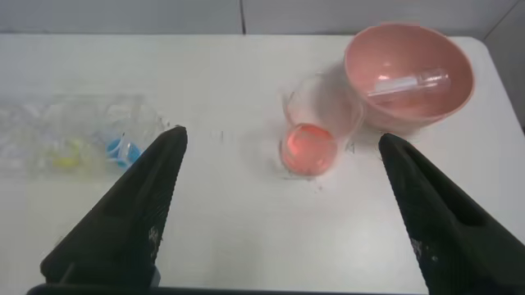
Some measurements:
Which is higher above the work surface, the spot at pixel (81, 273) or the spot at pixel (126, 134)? Of the spot at pixel (81, 273) and the spot at pixel (126, 134), the spot at pixel (81, 273) is higher.
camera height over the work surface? The lens's height over the work surface is 12.6 inches.
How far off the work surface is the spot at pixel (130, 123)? Relative to the work surface, the height of the spot at pixel (130, 123) is 1.9 inches.
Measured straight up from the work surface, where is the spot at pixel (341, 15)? The spot at pixel (341, 15) is 1.4 inches above the work surface.
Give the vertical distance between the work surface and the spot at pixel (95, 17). The spot at pixel (95, 17) is 1.4 inches above the work surface.
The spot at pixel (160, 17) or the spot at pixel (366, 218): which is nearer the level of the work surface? Of the spot at pixel (160, 17) and the spot at pixel (366, 218), the spot at pixel (366, 218) is lower.
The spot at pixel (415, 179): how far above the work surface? Measured up from the work surface, the spot at pixel (415, 179) is at 9.1 inches.
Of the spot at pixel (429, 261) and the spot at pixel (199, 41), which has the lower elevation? Of the spot at pixel (429, 261) and the spot at pixel (199, 41), the spot at pixel (199, 41) is lower.
